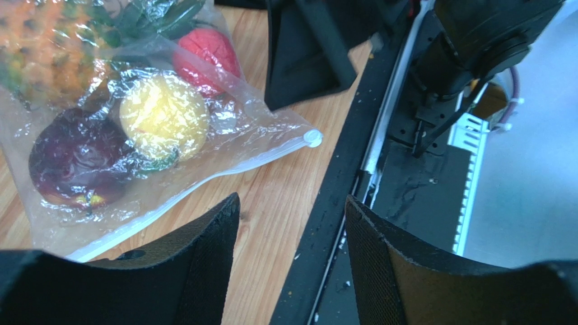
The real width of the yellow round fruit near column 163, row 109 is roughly 7 centimeters.
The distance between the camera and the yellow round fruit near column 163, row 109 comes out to 25 centimeters.
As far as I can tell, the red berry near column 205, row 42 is 27 centimeters from the camera.
